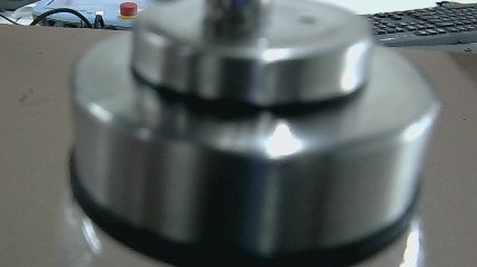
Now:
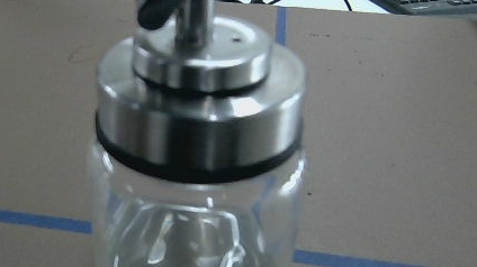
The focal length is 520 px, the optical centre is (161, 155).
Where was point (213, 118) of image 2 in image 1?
moved
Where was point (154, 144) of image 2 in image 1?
moved
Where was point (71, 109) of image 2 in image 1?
[22, 160]
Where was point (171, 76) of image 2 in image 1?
moved
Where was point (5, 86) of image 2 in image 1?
out of view
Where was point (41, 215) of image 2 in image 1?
out of view
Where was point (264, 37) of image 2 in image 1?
moved
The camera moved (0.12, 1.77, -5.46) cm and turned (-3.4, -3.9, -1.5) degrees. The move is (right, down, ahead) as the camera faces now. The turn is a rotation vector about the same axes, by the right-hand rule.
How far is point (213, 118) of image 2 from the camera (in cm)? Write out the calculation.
Same point in image 1: it moved, so can't triangulate
Depth: about 11.3 cm
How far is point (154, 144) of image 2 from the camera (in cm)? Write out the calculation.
Same point in image 1: it moved, so can't triangulate
Depth: about 11.8 cm
